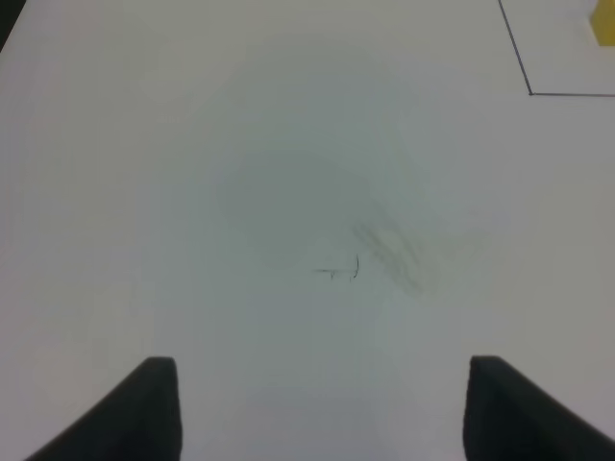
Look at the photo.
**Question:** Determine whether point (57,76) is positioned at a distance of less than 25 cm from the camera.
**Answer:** No

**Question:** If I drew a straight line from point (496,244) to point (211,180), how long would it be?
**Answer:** 21.8 cm or so.

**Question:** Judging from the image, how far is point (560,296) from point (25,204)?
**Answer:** approx 38.9 cm

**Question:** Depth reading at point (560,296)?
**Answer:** Point (560,296) sits about 39.7 cm away.

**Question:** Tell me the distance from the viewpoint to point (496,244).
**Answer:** Approximately 42.0 cm.

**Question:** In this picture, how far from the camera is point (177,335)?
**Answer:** Its depth is about 38.0 cm.

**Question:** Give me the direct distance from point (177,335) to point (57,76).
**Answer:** It's about 28.3 cm.

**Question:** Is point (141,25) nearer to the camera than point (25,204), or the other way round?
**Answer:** Point (25,204) is in front.

